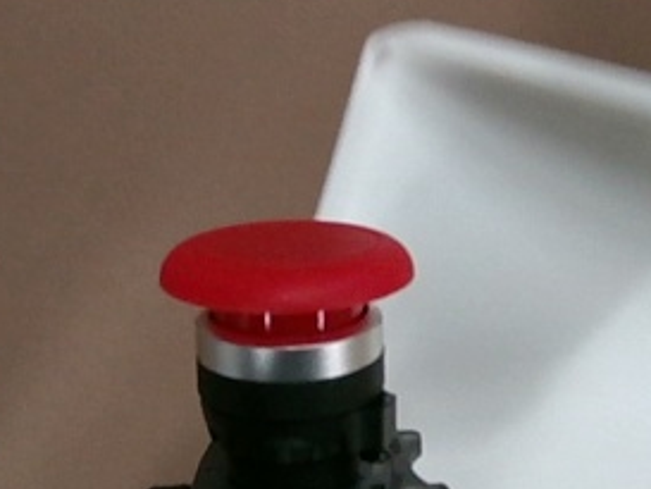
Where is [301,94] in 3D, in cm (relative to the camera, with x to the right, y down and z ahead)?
(-0.9, -5.8, 35.3)

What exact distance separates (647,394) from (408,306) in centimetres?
8.0

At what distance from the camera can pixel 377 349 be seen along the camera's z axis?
140 mm

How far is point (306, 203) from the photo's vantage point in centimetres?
36.2

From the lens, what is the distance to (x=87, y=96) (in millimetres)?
356

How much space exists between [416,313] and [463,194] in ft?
0.120

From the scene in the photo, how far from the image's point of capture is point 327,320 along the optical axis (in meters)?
0.137

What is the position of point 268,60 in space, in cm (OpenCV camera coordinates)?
(-2.2, -7.0, 35.1)

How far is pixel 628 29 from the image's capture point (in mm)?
344

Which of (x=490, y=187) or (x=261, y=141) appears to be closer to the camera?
(x=490, y=187)

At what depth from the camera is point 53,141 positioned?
360 mm

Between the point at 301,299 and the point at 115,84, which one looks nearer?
the point at 301,299

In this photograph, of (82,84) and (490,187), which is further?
(82,84)

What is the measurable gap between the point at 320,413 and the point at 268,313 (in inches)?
0.64

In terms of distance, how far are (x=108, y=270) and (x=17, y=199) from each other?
0.147 feet

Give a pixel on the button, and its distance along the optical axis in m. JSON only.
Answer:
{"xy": [287, 280], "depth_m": 0.134}

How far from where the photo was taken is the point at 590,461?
11.05 inches

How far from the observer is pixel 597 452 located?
11.05 inches
